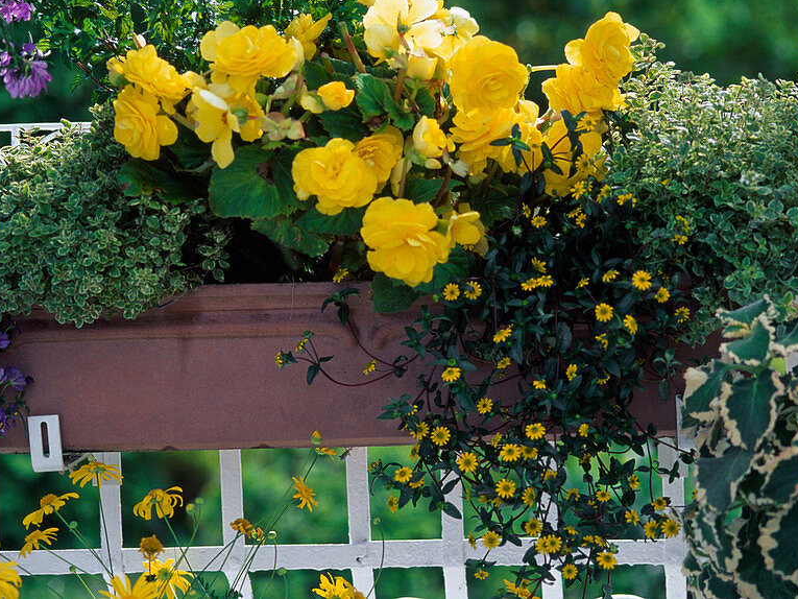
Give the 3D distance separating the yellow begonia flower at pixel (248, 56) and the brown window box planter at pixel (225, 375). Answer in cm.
38.9 cm
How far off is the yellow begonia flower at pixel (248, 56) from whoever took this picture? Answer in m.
1.498 m
